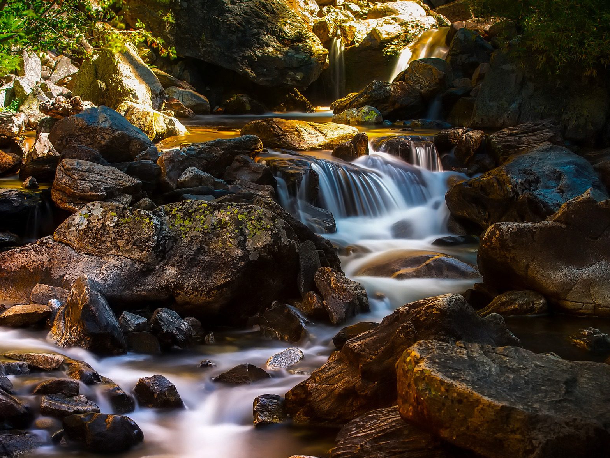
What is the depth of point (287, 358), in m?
5.719
